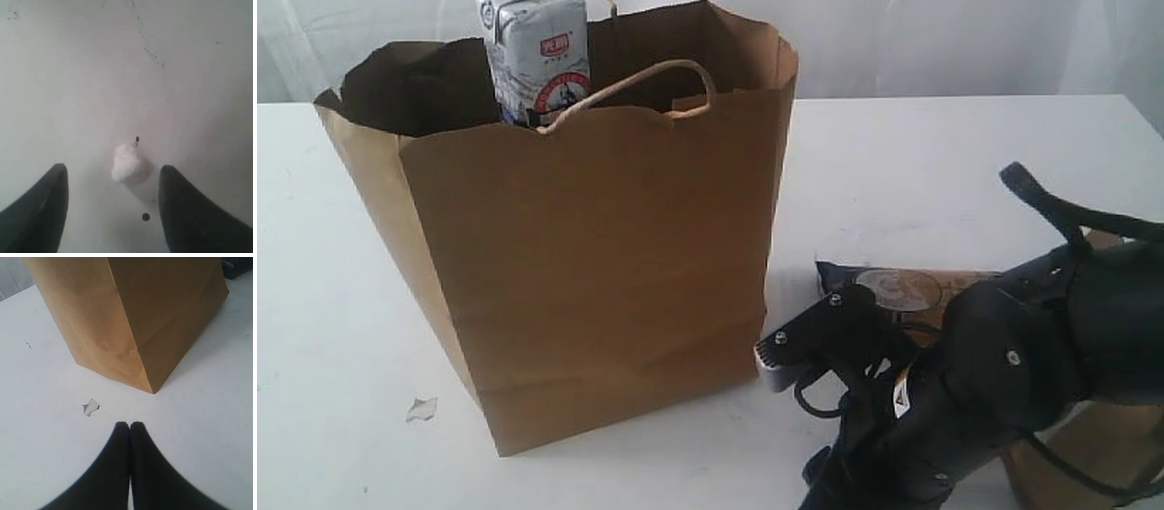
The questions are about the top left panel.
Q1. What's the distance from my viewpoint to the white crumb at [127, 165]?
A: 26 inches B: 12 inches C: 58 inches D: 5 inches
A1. D

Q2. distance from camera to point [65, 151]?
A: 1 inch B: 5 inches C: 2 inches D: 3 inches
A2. B

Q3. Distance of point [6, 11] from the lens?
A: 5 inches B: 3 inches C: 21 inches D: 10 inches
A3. A

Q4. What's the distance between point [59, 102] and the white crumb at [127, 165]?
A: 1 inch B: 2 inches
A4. B

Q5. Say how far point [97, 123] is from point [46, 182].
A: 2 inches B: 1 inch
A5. A

